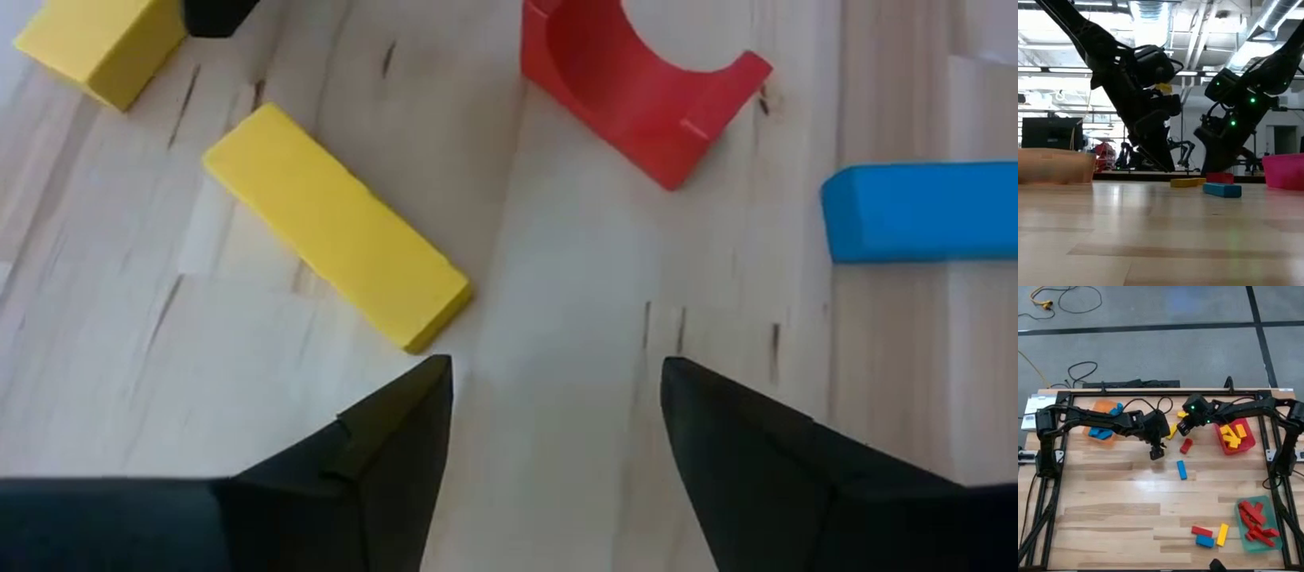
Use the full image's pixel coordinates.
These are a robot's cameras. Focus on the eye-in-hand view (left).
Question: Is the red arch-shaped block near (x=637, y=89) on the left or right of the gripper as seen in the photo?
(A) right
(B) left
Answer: A

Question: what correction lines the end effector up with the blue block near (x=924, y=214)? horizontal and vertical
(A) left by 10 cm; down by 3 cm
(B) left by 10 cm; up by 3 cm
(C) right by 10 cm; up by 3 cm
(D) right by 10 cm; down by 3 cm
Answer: C

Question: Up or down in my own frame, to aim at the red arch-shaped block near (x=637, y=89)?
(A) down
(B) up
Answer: B

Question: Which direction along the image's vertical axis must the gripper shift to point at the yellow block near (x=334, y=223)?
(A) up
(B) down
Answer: A

